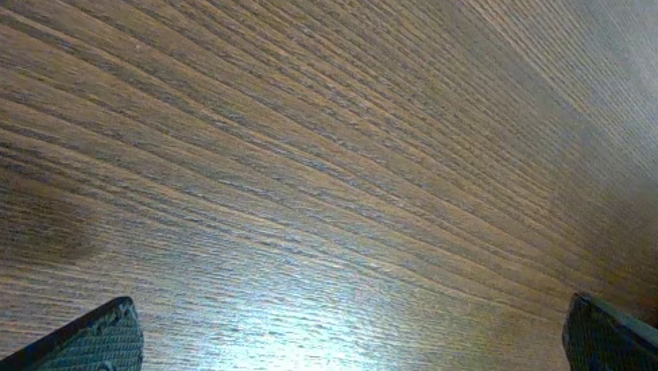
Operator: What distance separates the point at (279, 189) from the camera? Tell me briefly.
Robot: 0.133 m.
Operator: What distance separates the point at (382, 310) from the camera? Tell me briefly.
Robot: 0.166 m.
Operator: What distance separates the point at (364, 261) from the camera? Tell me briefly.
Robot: 0.156 m.
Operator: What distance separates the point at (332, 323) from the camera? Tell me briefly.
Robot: 0.155 m.
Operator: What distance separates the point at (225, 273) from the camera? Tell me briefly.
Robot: 0.130 m.
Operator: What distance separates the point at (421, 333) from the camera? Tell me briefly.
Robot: 0.181 m.
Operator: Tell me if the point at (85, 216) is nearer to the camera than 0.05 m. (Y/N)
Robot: N
